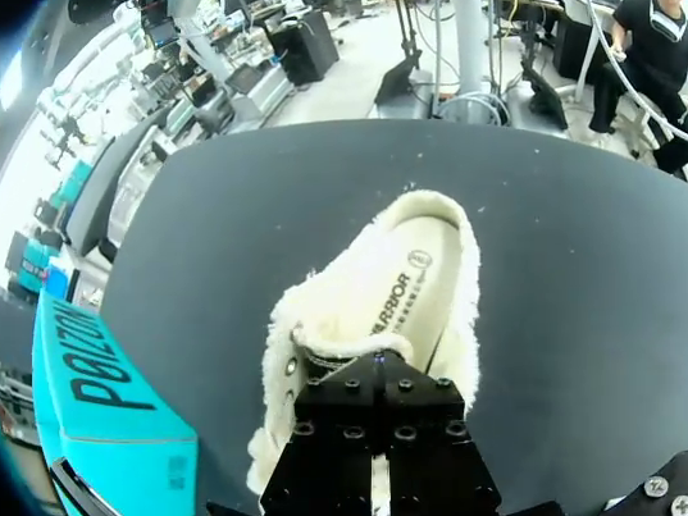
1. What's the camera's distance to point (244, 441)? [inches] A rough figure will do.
8
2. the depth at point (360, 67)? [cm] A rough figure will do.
174
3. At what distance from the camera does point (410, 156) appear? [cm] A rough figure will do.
25
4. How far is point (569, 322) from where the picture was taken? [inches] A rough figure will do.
6
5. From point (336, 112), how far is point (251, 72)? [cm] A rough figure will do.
72
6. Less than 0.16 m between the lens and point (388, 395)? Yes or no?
Yes
